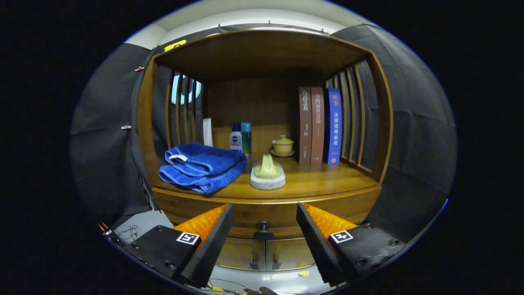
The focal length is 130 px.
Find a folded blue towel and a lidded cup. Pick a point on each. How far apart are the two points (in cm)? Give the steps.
Folded blue towel: pixel (202, 167), depth ≈ 25.8 cm
Lidded cup: pixel (283, 146), depth ≈ 45.5 cm
Gap across the image ≈ 20.1 cm
Depth gap = 45.5 − 25.8 = 19.7 cm
Straight-line distance = √(gap across the image² + depth gap²) = √(20.1² + 19.7²) = 28.1 cm
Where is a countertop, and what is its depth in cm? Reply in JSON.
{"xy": [323, 180], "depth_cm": 27.9}
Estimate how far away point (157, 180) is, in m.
0.243
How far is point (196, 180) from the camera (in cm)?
23.2
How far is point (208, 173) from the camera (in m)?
0.247
